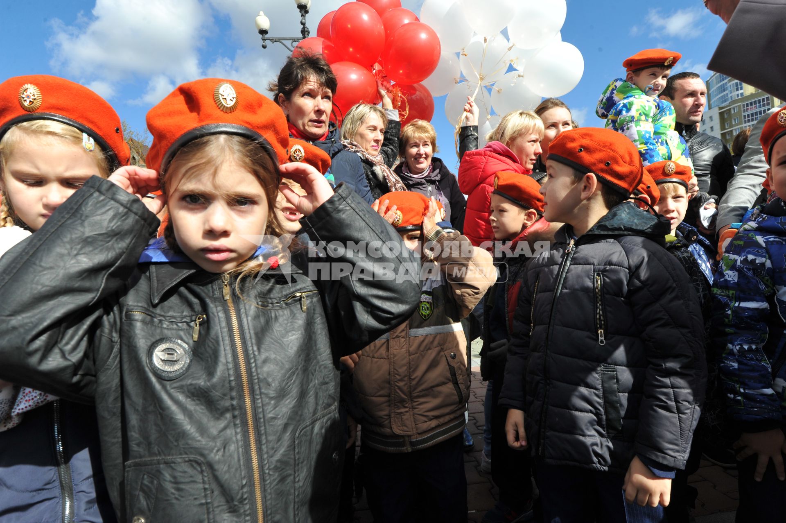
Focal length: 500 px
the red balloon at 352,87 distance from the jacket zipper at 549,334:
1.550 m
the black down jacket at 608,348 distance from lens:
0.911 m
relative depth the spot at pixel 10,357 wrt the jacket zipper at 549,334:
-0.363 m
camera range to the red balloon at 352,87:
2.147 m
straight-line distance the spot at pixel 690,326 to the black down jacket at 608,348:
0.139 m
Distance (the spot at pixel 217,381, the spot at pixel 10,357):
0.241 m
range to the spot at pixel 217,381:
0.667 m
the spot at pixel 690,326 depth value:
0.866 m
